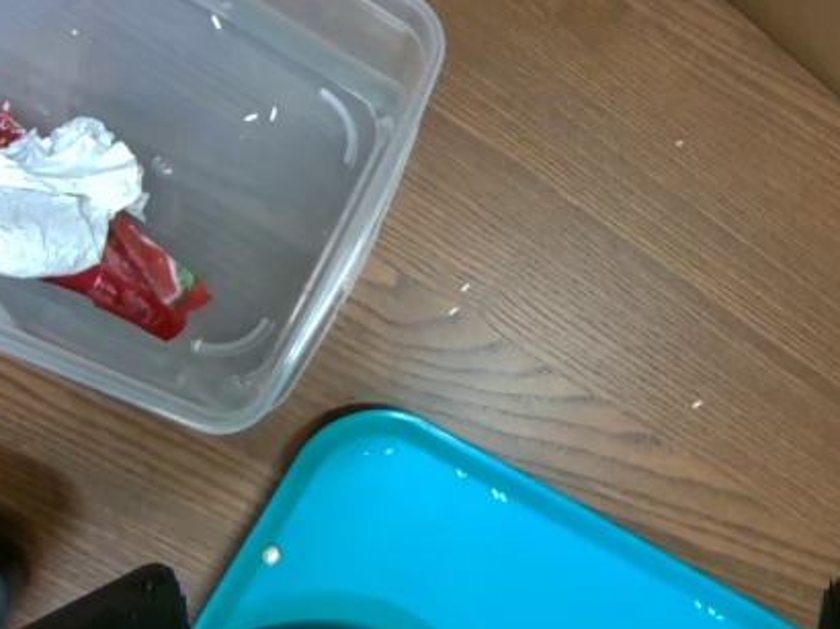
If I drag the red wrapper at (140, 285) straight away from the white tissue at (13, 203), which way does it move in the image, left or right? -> right
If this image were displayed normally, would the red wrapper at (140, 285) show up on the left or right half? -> left
